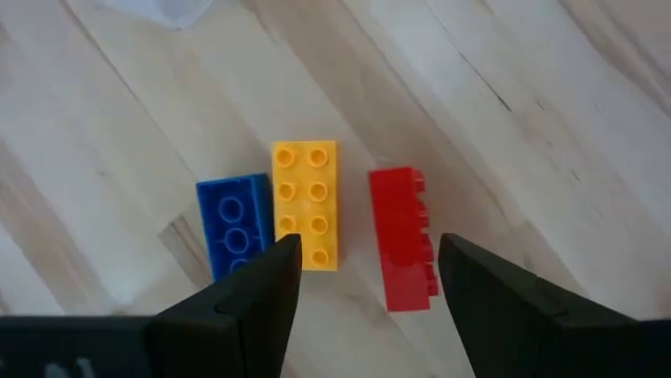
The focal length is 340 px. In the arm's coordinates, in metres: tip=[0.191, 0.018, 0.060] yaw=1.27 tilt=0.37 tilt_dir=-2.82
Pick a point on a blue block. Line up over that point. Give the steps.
Blue block: at (236, 197)
Going straight down, the gripper lands at: (384, 229)
Gap right in the picture: about -0.073 m
Gap up in the picture: about 0.011 m
Picture right, in the arm's axes = (cos(yaw), sin(yaw)) = (cos(1.27), sin(1.27)) = (0.296, 0.955)
Picture up, in the arm's axes = (-sin(yaw), cos(yaw)) = (-0.955, 0.296)
Move = gap right * picture right + gap up * picture up = -0.073 * (0.296, 0.955) + 0.011 * (-0.955, 0.296) = (-0.032, -0.066) m
Target = tip + move = (0.191, 0.018) + (-0.032, -0.066) = (0.159, -0.048) m
Distance to move = sqrt((-0.032)^2 + (-0.066)^2) = 0.073 m
Lined up already (within 0.02 m)? 0.073 >= 0.02, so no
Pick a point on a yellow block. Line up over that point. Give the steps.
Yellow block: at (304, 159)
Going straight down, the gripper lands at: (384, 229)
Gap right in the picture: about -0.039 m
Gap up in the picture: about 0.030 m
Picture right, in the arm's axes = (cos(yaw), sin(yaw)) = (cos(1.27), sin(1.27)) = (0.296, 0.955)
Picture up, in the arm's axes = (-sin(yaw), cos(yaw)) = (-0.955, 0.296)
Move = gap right * picture right + gap up * picture up = -0.039 * (0.296, 0.955) + 0.030 * (-0.955, 0.296) = (-0.040, -0.028) m
Target = tip + move = (0.191, 0.018) + (-0.040, -0.028) = (0.151, -0.010) m
Distance to move = sqrt((-0.040)^2 + (-0.028)^2) = 0.049 m
Lined up already (within 0.02 m)? 0.049 >= 0.02, so no
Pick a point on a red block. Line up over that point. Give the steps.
Red block: at (396, 184)
Going straight down, the gripper lands at: (384, 229)
Gap right in the picture: about 0.006 m
Gap up in the picture: about 0.019 m
Picture right, in the arm's axes = (cos(yaw), sin(yaw)) = (cos(1.27), sin(1.27)) = (0.296, 0.955)
Picture up, in the arm's axes = (-sin(yaw), cos(yaw)) = (-0.955, 0.296)
Move = gap right * picture right + gap up * picture up = 0.006 * (0.296, 0.955) + 0.019 * (-0.955, 0.296) = (-0.016, 0.011) m
Target = tip + move = (0.191, 0.018) + (-0.016, 0.011) = (0.175, 0.029) m
Distance to move = sqrt((-0.016)^2 + 0.011^2) = 0.019 m
Lined up already (within 0.02 m)? 0.019 < 0.02, so yes
